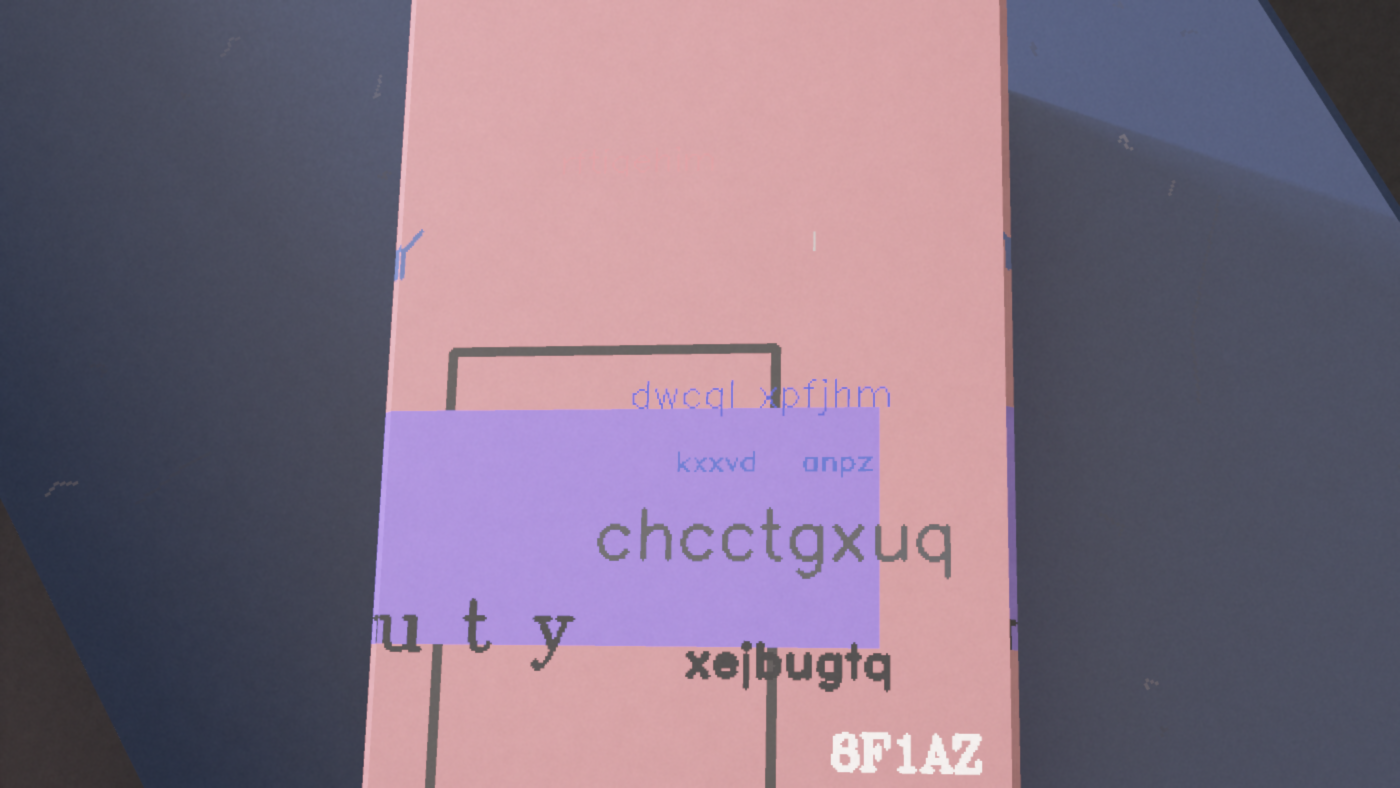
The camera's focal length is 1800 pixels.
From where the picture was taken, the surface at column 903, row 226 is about 19cm away.
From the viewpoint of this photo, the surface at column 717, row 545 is 18cm away.
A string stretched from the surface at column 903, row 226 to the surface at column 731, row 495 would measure 3cm.
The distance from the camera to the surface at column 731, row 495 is 18cm.
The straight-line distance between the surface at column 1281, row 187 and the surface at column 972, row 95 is 9cm.
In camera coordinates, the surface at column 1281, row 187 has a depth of 26cm.
